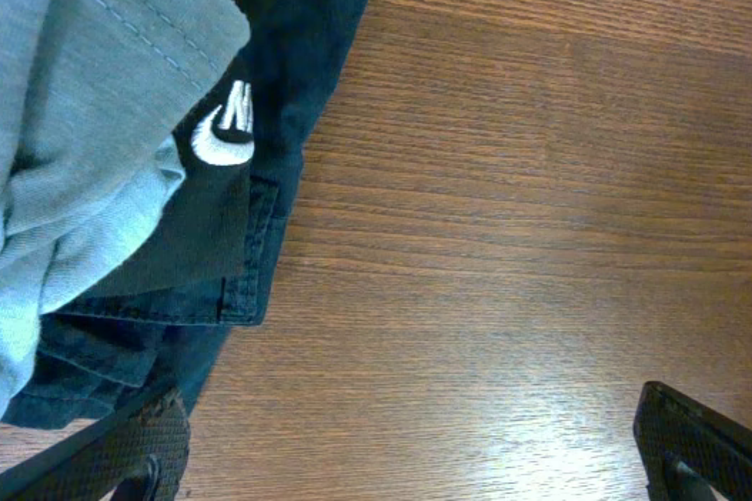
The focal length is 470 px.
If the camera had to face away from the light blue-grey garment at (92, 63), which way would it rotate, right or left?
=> right
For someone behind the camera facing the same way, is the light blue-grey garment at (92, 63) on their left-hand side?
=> yes
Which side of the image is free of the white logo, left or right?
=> right
